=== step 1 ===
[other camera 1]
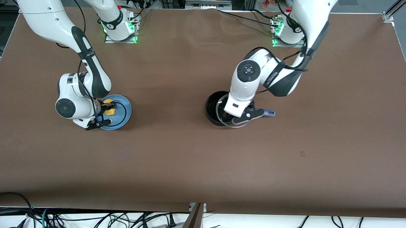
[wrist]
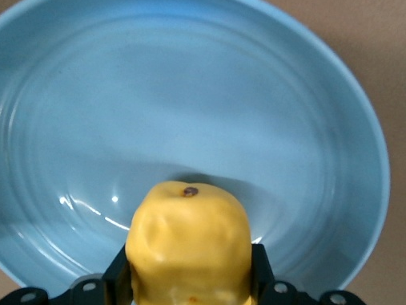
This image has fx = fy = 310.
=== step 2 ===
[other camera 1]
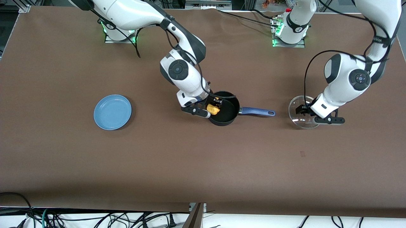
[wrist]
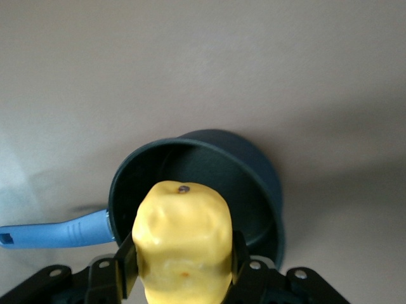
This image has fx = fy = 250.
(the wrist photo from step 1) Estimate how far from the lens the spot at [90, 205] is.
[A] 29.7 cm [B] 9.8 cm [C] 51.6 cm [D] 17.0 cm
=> [D] 17.0 cm
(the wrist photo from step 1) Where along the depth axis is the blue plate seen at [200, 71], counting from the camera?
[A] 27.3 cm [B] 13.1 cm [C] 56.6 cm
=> [B] 13.1 cm
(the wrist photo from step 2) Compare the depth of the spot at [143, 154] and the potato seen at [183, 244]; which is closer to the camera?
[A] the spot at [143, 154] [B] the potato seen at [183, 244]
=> [B] the potato seen at [183, 244]
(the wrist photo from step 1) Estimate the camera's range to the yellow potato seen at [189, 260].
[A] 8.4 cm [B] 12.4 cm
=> [B] 12.4 cm
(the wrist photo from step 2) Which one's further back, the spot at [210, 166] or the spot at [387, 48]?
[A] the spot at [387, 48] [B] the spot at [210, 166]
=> [B] the spot at [210, 166]
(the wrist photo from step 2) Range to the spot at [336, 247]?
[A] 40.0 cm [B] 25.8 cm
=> [B] 25.8 cm
